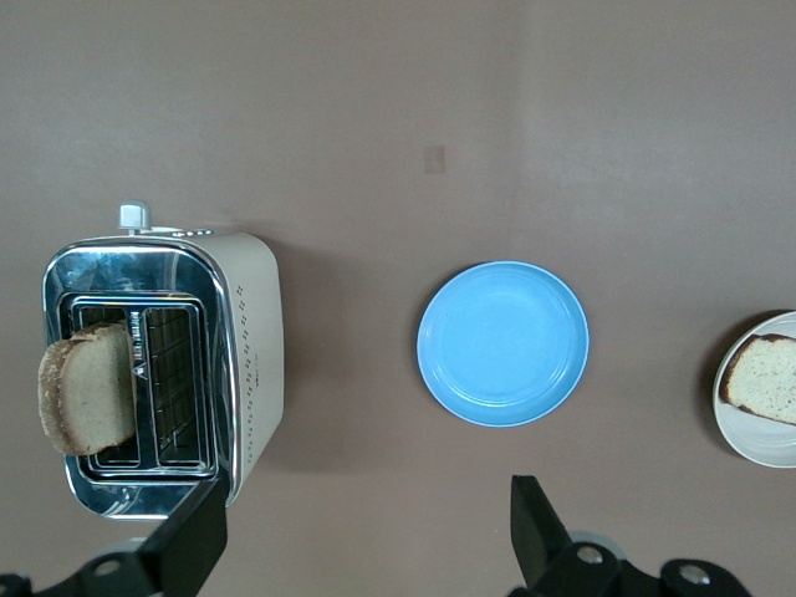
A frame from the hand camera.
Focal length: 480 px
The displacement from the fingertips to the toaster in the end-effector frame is sixteen centimetres to the left, five centimetres up and twenty-two centimetres forward.
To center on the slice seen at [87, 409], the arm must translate left.
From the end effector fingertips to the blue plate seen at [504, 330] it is forty-three centimetres.
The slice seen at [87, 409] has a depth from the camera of thirty-seven centimetres.
